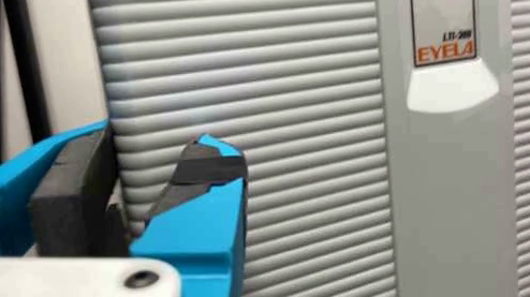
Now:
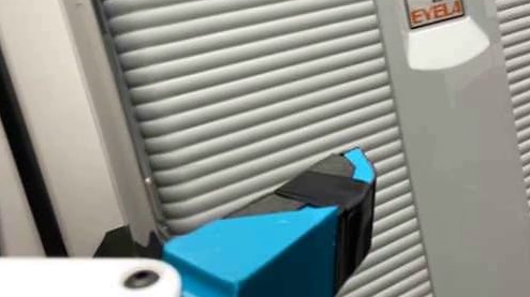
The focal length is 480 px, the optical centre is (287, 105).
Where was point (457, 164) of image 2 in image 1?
[446, 212]
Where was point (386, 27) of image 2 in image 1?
[388, 63]
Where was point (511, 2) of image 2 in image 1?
[529, 48]
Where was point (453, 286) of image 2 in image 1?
out of view
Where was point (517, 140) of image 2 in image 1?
[515, 194]
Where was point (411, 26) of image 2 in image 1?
[416, 63]
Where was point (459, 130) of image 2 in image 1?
[453, 177]
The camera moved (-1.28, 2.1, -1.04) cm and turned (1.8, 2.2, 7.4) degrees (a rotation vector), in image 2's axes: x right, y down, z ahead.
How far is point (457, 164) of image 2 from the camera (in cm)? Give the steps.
Match in image 1: (446, 212)
Lens distortion: small
With the camera's turn undone = (446, 212) rotated by (-1.8, -2.2, -7.4) degrees = (440, 206)
Shift in y = 206 - 164 = 42 px
Pixels from centre = 206 - 105 = 101 px
Depth = (focal length · move down - pixels from centre · move ahead) / shift = (480 · 2.1 - 101 · (-1.04)) / 42 = (1008 - (-105.04)) / 42 = 1113.04 / 42 = 26.5 cm
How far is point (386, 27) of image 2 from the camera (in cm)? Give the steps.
Match in image 1: (388, 63)
Lens distortion: small
With the camera's turn undone = (388, 63) rotated by (-1.8, -2.2, -7.4) degrees = (364, 67)
Shift in y = 67 - 27 = 40 px
Pixels from centre = 67 - 105 = -38 px
Depth = (focal length · move down - pixels from centre · move ahead) / shift = (480 · 2.1 - (-38) · (-1.04)) / 40 = (1008 - 39.52) / 40 = 968.48 / 40 = 24.2 cm
